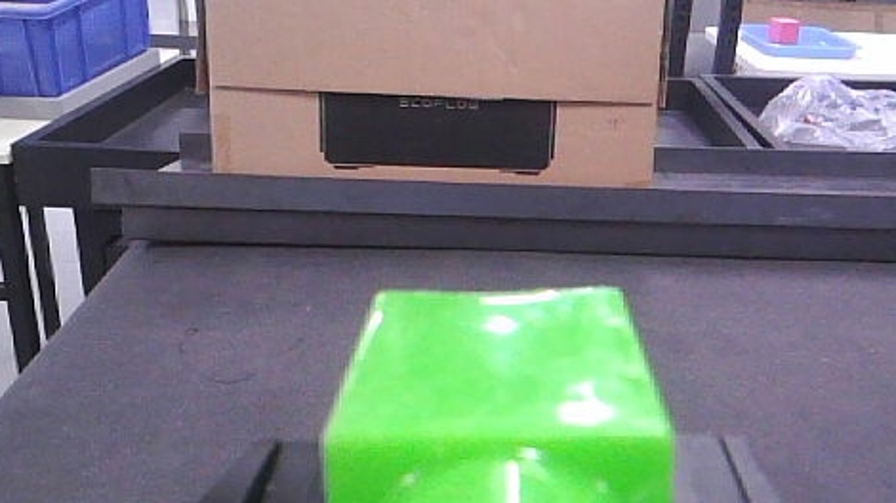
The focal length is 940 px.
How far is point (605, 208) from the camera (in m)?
0.968
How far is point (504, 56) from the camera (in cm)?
93.8
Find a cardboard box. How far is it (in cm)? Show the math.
Location: (437, 77)
Opposite edges: (208, 64), (659, 83)
Apparent span = √((659 − 208)² + (83 − 64)²) = 451 px
Actual span ≈ 44.7 cm
Distance from the camera = focal length × actual span ÷ apparent span = 940 × 44.7 ÷ 451 = 93.2 cm
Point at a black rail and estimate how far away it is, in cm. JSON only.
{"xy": [618, 210], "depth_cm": 97.0}
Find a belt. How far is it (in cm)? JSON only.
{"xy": [885, 391], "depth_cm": 76.5}
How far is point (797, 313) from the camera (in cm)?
88.9
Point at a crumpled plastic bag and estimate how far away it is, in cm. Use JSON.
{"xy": [841, 113], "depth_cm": 167.0}
